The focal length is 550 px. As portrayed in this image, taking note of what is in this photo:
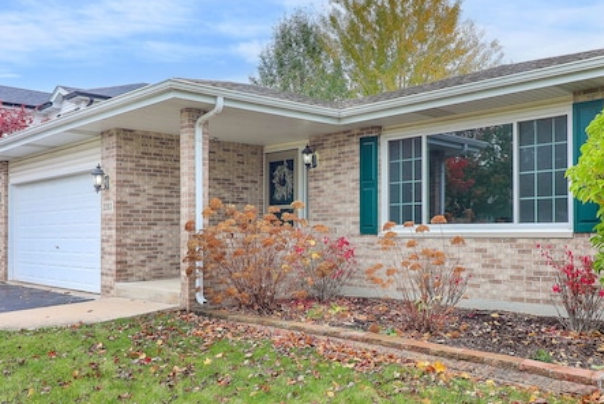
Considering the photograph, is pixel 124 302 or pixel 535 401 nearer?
pixel 535 401

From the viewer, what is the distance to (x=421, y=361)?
4792 millimetres

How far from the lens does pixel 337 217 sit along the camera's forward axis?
9.13 meters

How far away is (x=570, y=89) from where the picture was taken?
6324 mm

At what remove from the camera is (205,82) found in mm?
7711

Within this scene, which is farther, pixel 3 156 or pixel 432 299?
pixel 3 156

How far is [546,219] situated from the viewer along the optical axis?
6709mm

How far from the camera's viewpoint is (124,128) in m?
9.34

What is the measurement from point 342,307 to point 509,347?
8.93ft

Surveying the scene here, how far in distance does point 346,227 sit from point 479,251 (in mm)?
2358

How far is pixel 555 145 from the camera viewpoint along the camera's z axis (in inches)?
263

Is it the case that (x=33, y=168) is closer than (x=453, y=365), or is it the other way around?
(x=453, y=365)

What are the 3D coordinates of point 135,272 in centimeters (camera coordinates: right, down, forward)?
(-277, 119, 948)

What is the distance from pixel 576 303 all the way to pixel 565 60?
2904 millimetres

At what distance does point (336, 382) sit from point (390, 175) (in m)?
4.76

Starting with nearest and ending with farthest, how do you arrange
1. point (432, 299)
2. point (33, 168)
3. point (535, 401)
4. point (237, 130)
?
1. point (535, 401)
2. point (432, 299)
3. point (237, 130)
4. point (33, 168)

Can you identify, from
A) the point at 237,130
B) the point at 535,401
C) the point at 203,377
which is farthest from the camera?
the point at 237,130

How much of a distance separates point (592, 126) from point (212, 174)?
24.0 ft

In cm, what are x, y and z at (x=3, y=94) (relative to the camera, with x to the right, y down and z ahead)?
(-1053, -376, 2083)

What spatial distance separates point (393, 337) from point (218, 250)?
8.95 ft

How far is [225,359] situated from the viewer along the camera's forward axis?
197 inches

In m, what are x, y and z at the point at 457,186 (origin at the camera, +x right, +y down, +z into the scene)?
(2.20, -0.22, 7.65)

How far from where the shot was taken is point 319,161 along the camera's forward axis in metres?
9.47
